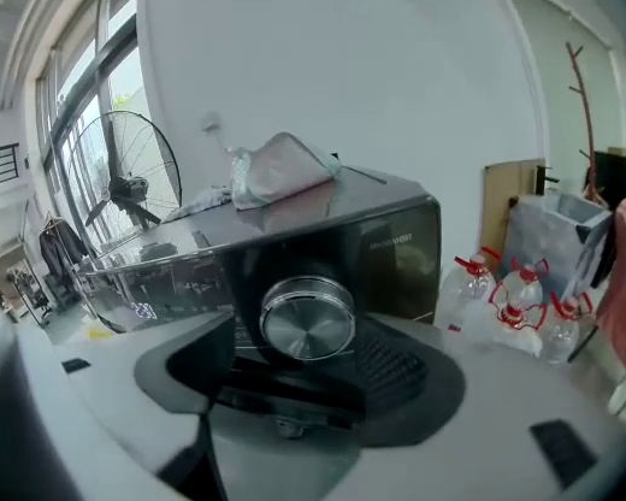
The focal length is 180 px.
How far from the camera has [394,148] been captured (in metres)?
0.815

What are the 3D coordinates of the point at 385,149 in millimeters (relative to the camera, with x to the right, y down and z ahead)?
(382, -499, 821)

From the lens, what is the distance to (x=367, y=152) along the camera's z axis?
2.725ft

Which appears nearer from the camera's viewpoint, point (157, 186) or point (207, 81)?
point (207, 81)

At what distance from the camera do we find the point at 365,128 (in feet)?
2.531

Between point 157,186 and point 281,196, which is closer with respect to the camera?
point 281,196

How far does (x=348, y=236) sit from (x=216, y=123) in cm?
107.1

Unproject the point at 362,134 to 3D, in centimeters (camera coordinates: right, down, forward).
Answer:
(26.0, -56.4, 78.7)

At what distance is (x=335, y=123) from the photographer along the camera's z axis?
0.765m

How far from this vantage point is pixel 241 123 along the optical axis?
76.0cm

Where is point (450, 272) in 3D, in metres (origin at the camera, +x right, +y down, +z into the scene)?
(0.727, 0.130, 0.862)

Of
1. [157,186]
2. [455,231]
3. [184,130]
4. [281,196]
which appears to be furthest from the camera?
[455,231]

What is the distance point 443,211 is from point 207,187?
4.645 feet

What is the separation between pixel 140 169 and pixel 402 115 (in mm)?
1524

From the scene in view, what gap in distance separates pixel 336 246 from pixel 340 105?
925mm

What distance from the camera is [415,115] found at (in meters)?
0.721

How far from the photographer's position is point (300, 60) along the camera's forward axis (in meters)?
0.604

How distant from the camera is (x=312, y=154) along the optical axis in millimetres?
244

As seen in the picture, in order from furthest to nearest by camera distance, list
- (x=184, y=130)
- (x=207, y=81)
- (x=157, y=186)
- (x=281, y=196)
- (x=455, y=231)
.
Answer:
(x=455, y=231) > (x=157, y=186) > (x=184, y=130) > (x=207, y=81) > (x=281, y=196)

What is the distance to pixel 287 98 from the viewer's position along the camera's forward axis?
2.302ft

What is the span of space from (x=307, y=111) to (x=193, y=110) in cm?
65.4

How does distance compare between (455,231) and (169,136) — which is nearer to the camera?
(169,136)

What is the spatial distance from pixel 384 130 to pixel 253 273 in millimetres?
979
